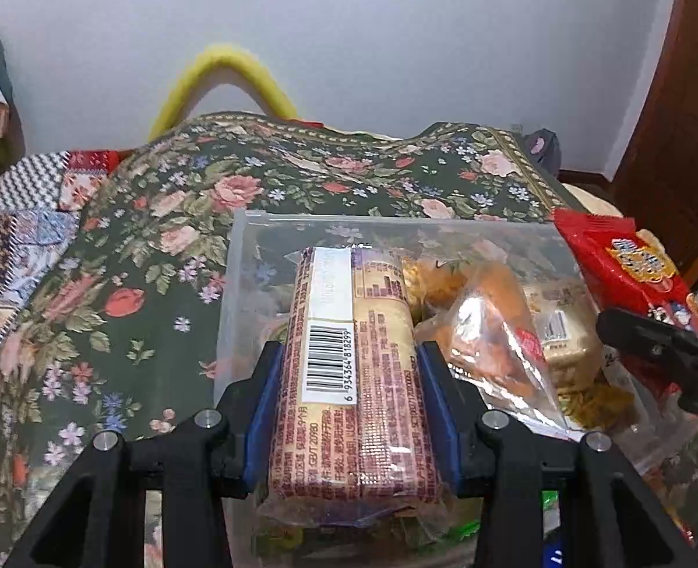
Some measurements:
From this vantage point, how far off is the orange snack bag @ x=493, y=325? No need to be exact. 13 cm
